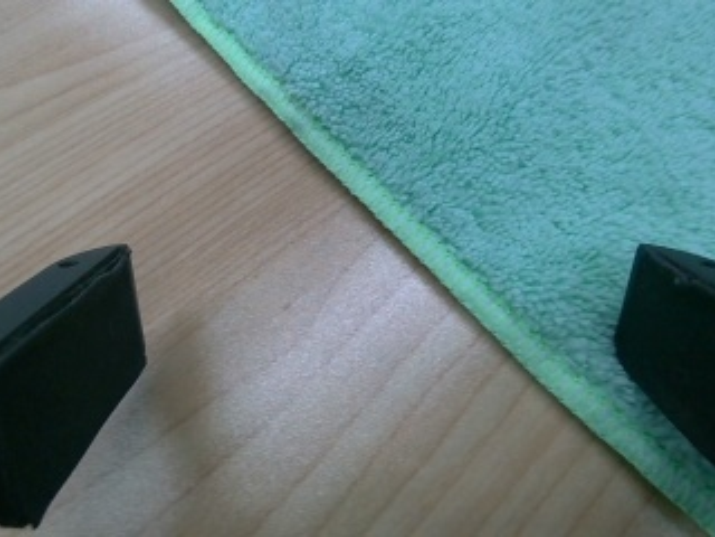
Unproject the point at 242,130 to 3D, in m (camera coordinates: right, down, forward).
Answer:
(-0.030, -0.036, 0.125)

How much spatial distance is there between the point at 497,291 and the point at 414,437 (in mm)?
34

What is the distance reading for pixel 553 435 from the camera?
0.093m

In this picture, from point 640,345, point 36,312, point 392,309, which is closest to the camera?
point 36,312

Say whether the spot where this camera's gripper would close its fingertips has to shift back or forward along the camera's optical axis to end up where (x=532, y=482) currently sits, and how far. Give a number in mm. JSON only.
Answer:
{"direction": "back", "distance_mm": 18}

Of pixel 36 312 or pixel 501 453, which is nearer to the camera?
pixel 36 312

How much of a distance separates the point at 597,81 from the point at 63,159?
0.131 metres

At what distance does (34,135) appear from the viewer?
0.127m

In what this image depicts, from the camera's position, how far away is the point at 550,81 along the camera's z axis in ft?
0.380

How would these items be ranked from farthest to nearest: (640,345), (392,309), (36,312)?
(392,309)
(640,345)
(36,312)

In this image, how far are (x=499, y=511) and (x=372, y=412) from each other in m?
0.029

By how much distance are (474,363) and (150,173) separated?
0.090 m

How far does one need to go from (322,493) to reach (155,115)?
4.04 inches

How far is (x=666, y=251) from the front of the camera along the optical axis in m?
0.080

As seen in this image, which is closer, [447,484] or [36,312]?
[36,312]

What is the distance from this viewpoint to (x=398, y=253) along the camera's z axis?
0.358 feet

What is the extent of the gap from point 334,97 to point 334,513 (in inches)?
3.70

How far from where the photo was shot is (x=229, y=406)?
9.7cm

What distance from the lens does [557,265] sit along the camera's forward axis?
0.094 meters

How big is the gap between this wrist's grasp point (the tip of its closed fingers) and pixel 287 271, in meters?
0.019

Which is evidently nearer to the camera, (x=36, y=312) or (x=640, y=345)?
(x=36, y=312)

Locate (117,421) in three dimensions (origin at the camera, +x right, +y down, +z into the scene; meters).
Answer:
(-0.048, 0.031, 0.096)

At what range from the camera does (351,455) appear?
9.2 cm

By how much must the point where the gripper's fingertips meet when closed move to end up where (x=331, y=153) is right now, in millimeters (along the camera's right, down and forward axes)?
(-9, -23, 10)

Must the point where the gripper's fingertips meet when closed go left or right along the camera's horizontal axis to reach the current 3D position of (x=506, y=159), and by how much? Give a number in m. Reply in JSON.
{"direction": "right", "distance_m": 0.032}

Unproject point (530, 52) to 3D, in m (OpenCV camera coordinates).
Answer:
(0.044, -0.055, 0.125)

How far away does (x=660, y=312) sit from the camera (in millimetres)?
77
